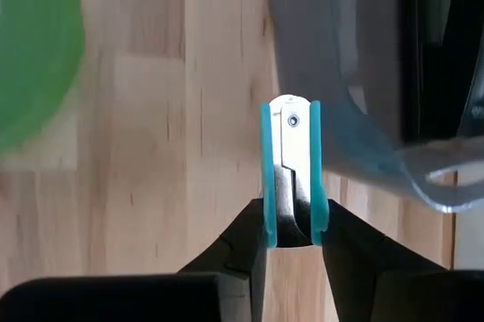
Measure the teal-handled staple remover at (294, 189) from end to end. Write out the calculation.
Real span ≈ 5.6 cm
Edge pixels: (289, 94), (298, 246)
Span in the image = √((298 - 289)² + (246 - 94)²) = 152 px
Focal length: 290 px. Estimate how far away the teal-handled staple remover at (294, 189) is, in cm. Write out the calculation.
Distance from the camera = focal length × real span / span in the image = 290 × 5.6 / 152 = 10.7 cm
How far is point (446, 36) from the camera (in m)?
0.157
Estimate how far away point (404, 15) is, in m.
0.179
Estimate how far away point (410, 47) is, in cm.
17.7
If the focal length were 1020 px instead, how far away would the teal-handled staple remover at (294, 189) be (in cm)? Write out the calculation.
Distance from the camera = focal length × real span / span in the image = 1020 × 5.6 / 152 = 37.6 cm
